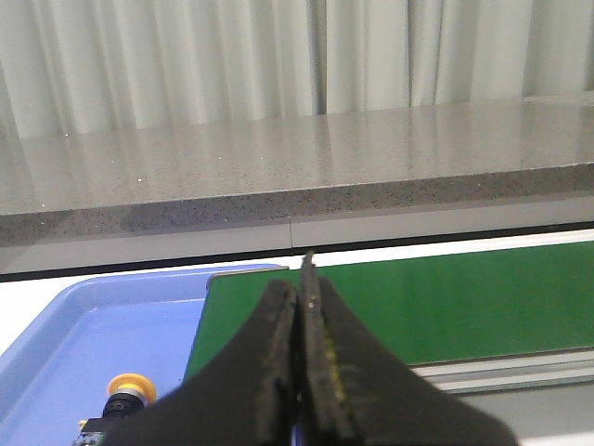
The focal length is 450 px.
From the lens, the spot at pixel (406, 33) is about 1.122 m away.
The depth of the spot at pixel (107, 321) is 0.510 m.
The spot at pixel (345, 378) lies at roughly 0.071 m from the camera.
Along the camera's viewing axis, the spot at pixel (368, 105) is 1.198 m out.
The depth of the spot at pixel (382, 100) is 1.182 m.
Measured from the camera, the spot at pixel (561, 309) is 0.345 m away.
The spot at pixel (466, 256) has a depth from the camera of 0.438 m.
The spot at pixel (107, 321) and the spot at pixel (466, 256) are 0.389 m apart.
